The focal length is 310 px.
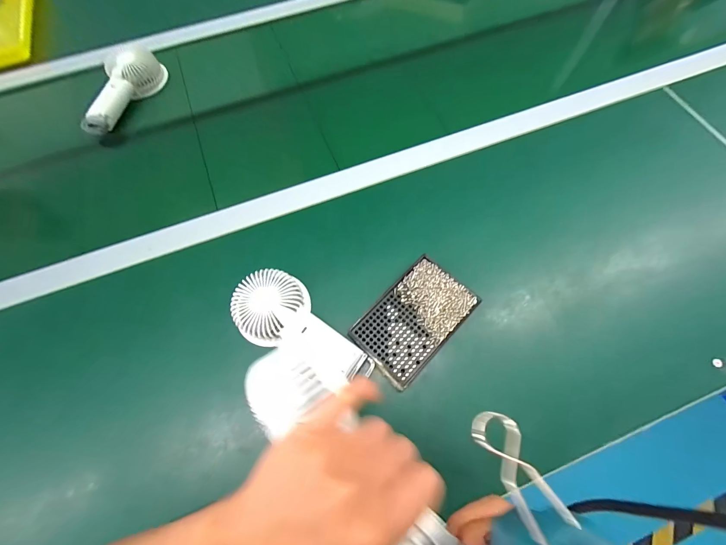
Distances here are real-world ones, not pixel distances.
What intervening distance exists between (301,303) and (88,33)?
3.262 ft

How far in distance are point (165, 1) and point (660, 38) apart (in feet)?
6.91

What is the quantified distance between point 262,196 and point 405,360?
0.32 metres

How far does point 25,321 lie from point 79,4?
80.3cm

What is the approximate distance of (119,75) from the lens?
0.53 m

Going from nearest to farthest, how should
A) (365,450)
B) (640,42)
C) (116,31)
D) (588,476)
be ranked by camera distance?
(365,450) → (116,31) → (588,476) → (640,42)

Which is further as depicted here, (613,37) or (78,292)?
(613,37)

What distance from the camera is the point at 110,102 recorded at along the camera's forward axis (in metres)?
0.51

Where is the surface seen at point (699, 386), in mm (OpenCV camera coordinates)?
(372, 126, 339)

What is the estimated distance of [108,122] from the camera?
19.91 inches

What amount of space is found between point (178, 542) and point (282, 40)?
73.2cm

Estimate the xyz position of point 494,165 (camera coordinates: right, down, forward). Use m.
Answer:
(0.220, -0.179, 0.511)

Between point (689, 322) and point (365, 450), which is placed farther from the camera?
point (689, 322)

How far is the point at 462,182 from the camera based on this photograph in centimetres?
51.8

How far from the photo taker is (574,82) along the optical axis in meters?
1.74

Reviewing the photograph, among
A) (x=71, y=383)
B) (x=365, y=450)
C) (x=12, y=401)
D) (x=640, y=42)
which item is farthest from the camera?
(x=640, y=42)

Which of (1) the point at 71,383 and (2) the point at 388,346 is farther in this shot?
(1) the point at 71,383

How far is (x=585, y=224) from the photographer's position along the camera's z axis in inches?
18.40

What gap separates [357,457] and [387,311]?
0.20 m

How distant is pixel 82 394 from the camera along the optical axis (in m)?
0.58

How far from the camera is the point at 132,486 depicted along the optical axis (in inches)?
27.87

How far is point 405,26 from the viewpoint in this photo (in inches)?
25.82

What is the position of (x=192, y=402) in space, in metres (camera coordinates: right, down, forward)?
(-0.414, 0.315, 0.743)
